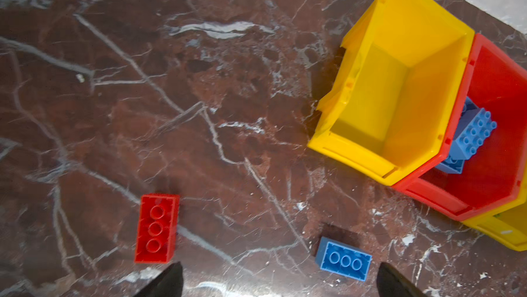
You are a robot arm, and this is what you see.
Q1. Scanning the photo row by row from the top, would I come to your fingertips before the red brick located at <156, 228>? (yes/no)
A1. no

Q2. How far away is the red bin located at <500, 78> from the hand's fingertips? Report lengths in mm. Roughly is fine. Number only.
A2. 356

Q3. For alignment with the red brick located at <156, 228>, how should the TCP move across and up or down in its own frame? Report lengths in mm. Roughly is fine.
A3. left: 126, down: 61

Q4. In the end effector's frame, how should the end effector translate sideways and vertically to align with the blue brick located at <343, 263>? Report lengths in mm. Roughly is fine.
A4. right: 81, down: 127

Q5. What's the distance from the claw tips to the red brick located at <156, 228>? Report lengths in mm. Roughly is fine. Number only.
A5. 169

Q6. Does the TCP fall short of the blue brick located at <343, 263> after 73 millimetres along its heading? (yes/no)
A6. yes

